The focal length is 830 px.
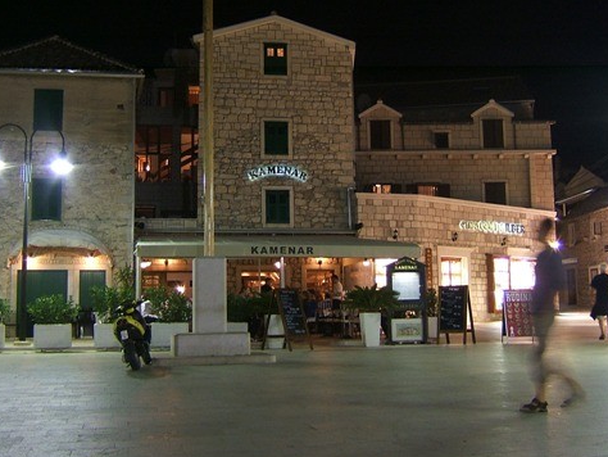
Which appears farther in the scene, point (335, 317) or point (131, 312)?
point (335, 317)

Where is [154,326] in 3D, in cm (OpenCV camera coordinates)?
(-314, 206, 1750)

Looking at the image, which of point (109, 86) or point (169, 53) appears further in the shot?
point (169, 53)

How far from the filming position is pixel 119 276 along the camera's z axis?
25.1 m

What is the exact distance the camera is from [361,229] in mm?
27624

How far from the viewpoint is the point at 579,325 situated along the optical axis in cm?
2520

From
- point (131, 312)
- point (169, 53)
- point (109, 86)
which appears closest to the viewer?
point (131, 312)

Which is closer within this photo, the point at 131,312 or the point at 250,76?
the point at 131,312

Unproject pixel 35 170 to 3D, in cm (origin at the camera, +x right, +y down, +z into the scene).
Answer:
(-833, -181, 2561)

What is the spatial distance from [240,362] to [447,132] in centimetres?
2410

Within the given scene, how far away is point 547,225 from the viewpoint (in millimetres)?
8329

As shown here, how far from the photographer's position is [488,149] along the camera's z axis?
35.7 m

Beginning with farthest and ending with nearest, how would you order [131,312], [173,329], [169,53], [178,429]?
[169,53] > [173,329] > [131,312] > [178,429]

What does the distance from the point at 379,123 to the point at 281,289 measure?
19960 mm

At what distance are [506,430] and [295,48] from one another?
74.0 feet

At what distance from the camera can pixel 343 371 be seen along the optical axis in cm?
1233

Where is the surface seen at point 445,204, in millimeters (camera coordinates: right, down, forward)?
(5193, -875, 30404)

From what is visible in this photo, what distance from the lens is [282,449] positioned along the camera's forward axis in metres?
6.35

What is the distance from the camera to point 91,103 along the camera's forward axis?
85.9 ft

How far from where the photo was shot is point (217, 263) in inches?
571

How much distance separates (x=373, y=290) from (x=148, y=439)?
1199 cm

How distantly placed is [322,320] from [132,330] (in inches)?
340

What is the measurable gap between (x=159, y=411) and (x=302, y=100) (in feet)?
66.8
